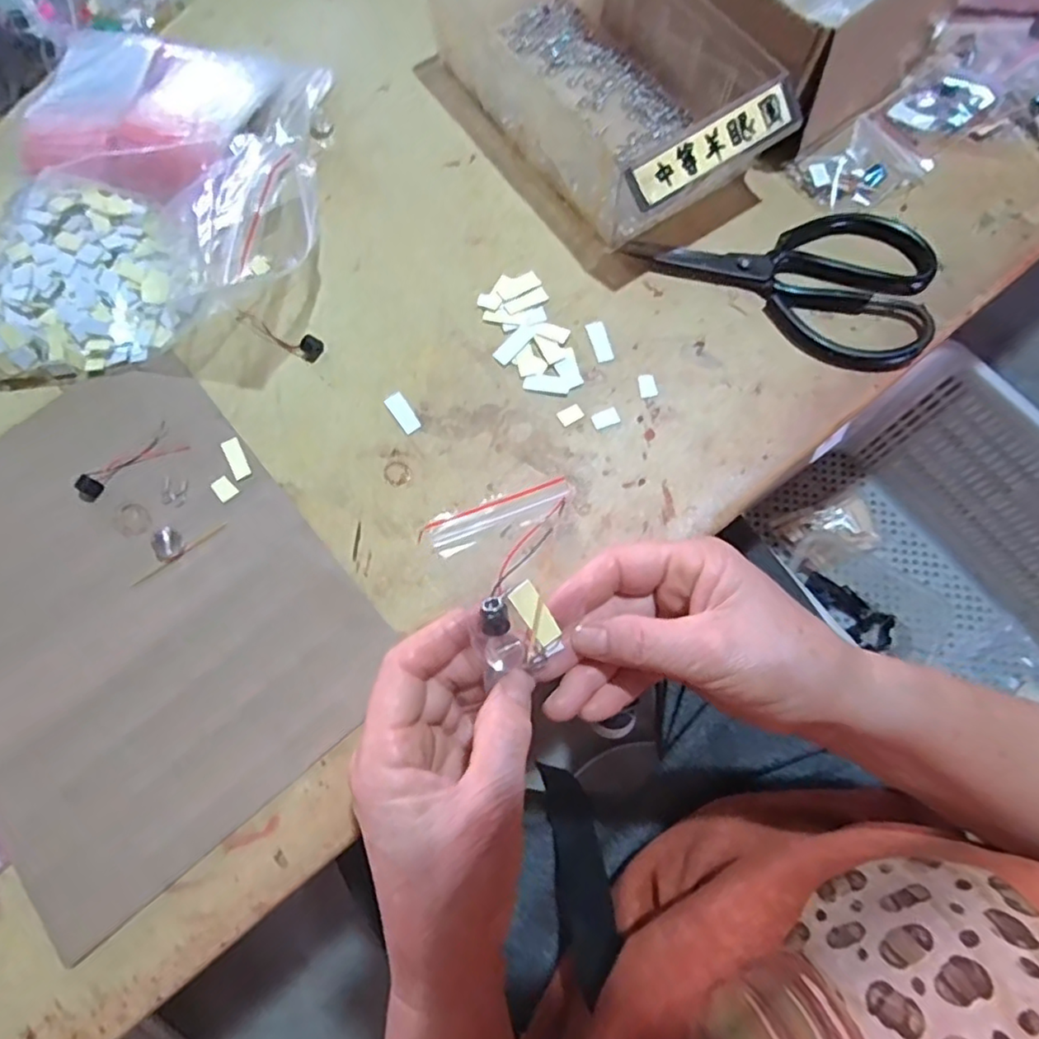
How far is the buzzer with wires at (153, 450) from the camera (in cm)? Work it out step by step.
Endpoints: (82, 501), (184, 445)
Real size ≈ 6.8 cm
Size in the image = √((184 − 82)² + (501 − 445)²) = 116 px
Focal length ≈ 630 px
Distance = focal length × real size ÷ size in the image = 630 × 6.8 ÷ 116 = 36.9 cm
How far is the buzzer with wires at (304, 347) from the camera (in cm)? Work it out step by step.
Endpoints: (239, 312), (322, 355)
Real size ≈ 5.9 cm
Size in the image = √((322 − 239)² + (355 − 312)²) = 93 px
Distance = focal length × real size ÷ size in the image = 630 × 5.9 ÷ 93 = 40.0 cm
